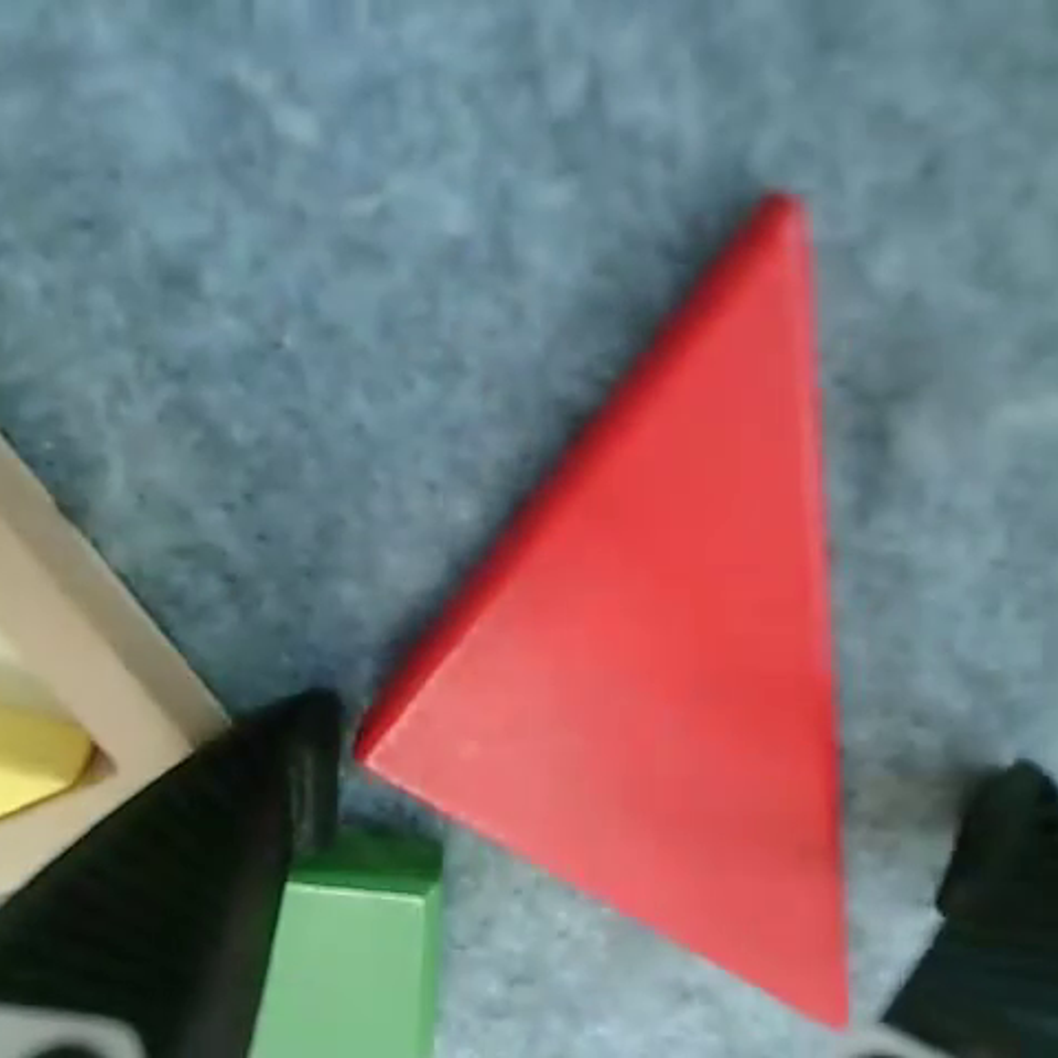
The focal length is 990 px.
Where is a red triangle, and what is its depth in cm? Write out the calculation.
Location: (616, 704)
Edge pixels: (433, 629), (827, 609)
Size in the image = √((827 - 433)² + (629 - 609)²) = 395 px
Actual size ≈ 3.8 cm
Distance = focal length · actual size / size in the image = 990 · 3.8 / 395 = 9.5 cm
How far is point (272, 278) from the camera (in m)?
0.091
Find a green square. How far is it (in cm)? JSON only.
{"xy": [351, 990], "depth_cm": 12.3}
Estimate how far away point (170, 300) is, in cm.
9.3
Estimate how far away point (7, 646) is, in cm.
11.0
